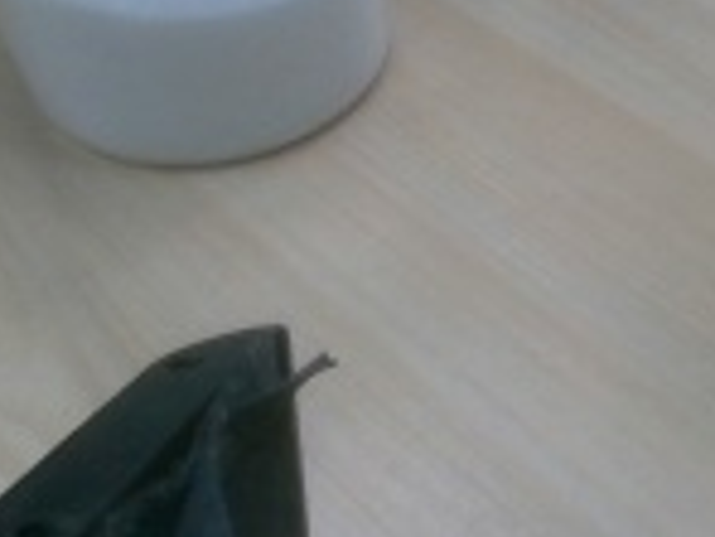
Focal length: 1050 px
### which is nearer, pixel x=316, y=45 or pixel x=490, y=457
pixel x=490, y=457

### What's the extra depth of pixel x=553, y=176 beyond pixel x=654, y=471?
roughly 5.1 cm

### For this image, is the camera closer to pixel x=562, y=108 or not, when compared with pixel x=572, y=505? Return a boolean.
false

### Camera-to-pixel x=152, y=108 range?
roughly 22.5 cm

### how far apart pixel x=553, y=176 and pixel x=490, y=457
roughly 7.0 cm

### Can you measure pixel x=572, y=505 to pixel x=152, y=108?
roughly 11.8 cm

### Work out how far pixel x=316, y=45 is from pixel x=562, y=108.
roughly 5.5 cm

